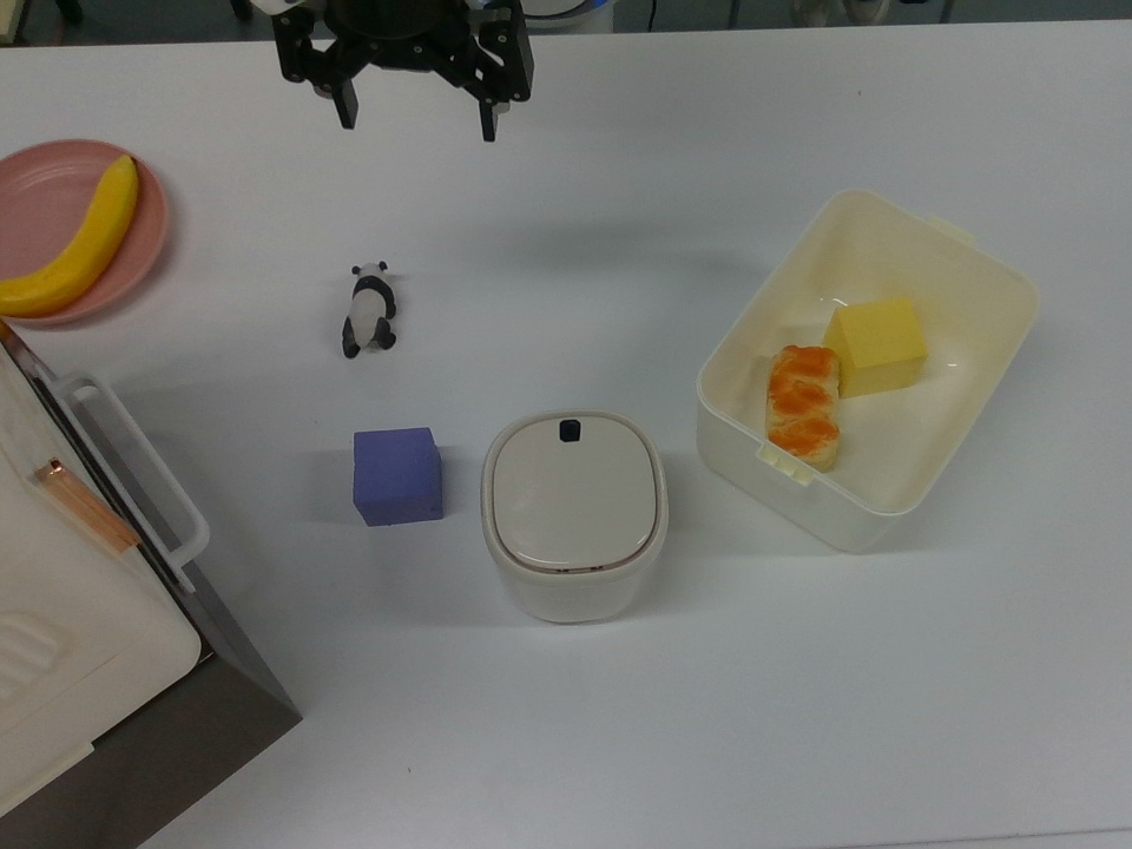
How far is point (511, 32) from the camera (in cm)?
59.8
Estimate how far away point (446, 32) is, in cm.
60.0
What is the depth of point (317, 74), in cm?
64.9
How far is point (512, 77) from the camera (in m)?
0.628
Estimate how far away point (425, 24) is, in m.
0.571
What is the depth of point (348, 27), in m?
0.572
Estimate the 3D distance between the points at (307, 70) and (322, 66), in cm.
0.9
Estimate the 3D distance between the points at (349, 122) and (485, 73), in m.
0.100
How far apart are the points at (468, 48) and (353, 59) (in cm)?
6.9
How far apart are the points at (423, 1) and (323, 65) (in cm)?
11.8
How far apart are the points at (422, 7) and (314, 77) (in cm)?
12.3
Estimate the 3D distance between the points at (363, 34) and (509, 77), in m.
0.093
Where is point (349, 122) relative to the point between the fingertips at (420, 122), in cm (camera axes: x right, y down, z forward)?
-4.4, 0.3, -0.9
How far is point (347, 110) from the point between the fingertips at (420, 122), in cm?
4.7
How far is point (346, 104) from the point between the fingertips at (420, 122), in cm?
4.9
